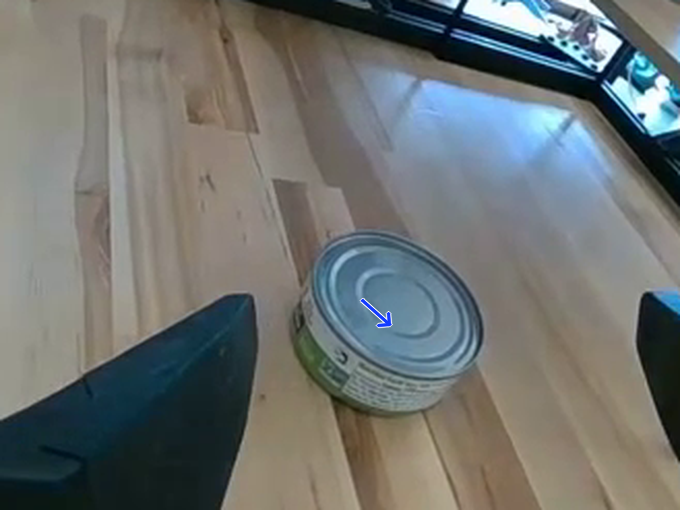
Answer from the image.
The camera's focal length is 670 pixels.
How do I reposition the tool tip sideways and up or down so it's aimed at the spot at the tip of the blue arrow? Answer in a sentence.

For the TCP to aim directly at the spot at the tip of the blue arrow, the required in-plane correction is 13mm left and 95mm down.

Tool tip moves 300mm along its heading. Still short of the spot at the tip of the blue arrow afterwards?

no

